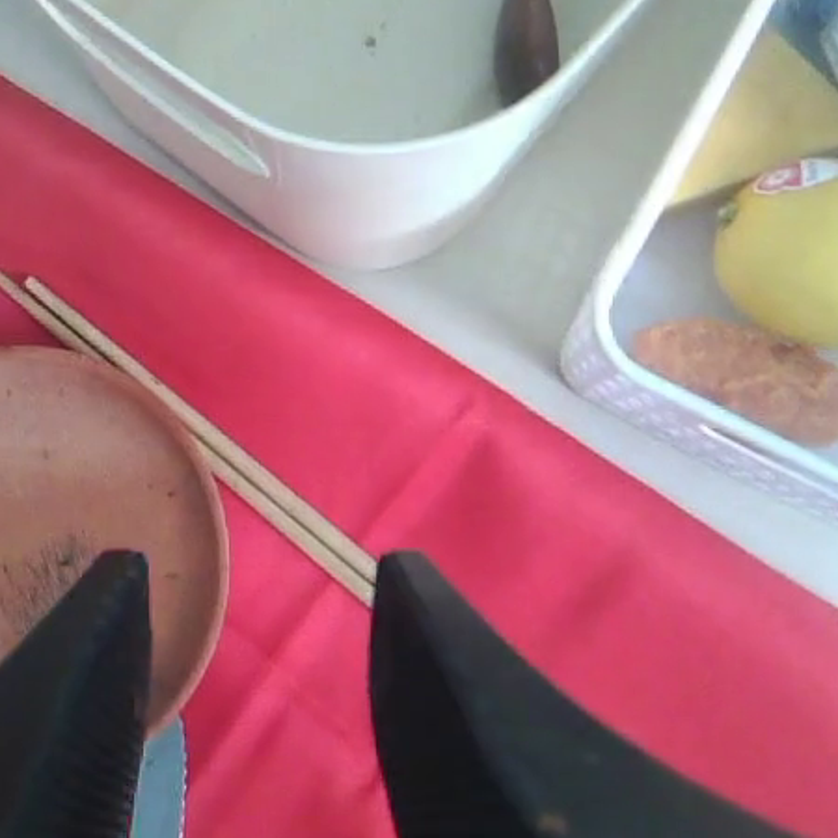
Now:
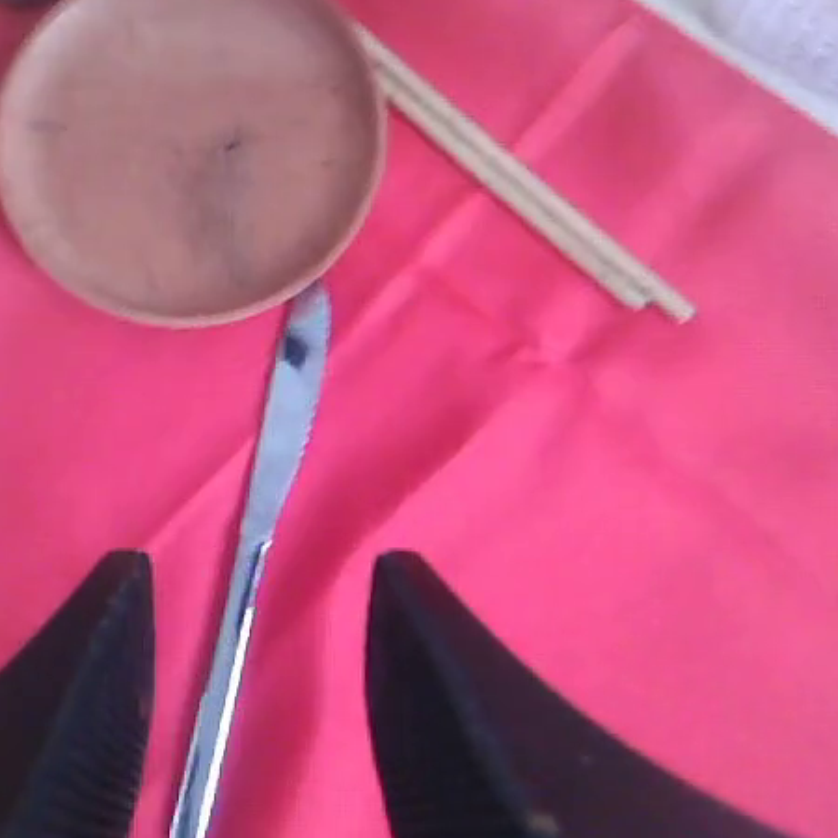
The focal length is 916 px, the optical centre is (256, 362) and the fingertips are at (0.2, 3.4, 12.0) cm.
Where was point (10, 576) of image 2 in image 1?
out of view
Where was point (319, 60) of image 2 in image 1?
[152, 461]
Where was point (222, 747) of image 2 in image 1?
out of view
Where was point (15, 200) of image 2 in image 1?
out of view
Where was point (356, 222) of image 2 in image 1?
[208, 649]
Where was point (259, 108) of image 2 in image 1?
[92, 516]
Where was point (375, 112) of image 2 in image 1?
[215, 520]
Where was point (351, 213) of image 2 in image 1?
[202, 639]
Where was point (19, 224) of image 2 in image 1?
out of view
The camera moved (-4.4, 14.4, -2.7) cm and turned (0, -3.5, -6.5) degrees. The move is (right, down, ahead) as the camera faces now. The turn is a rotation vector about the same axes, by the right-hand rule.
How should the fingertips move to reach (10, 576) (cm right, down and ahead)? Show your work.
In image 1: out of view, so can't triangulate
Depth by eye ≈ 33.4 cm
Right of the camera = (x − centre x) × depth ÷ focal length = (10 − 256) × 33.4 ÷ 916 = -9.0 cm
Down from the camera = (y − centre y) × depth ÷ focal length = (576 − 362) × 33.4 ÷ 916 = 7.8 cm
From the fingertips = (right, down, depth) − fingertips = (-9.0, 7.8, 33.4) − (0.2, 3.4, 12.0) = (-9.2, 4.4, 21.4) cm
Between the fingers? no
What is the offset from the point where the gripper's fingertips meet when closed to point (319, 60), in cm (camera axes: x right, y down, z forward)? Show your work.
In image 1: (152, 461)
Lens distortion: small
With the camera's turn undone = (152, 461) rotated by (0, 3.5, 6.5) degrees = (198, 451)
Parallax in y = 451 − 60 = 391 px
Pixels from centre = 451 − 362 = 89 px
Depth = (focal length × move down − pixels from centre × move ahead) ÷ parallax = (916 × 14.4 − 89 × (-2.7)) ÷ 391 = (13190.4 − (-240.3)) ÷ 391 = 13430.7 ÷ 391 = 34.3 cm
Right of the camera = (x − centre x) × depth ÷ focal length = (319 − 256) × 34.3 ÷ 916 = 2.4 cm
Down from the camera = (y − centre y) × depth ÷ focal length = (60 − 362) × 34.3 ÷ 916 = -11.3 cm
From the fingertips = (right, down, depth) − fingertips = (2.4, -11.3, 34.3) − (0.2, 3.4, 12.0) = (2.2, -14.7, 22.3) cm
Between the fingers? no
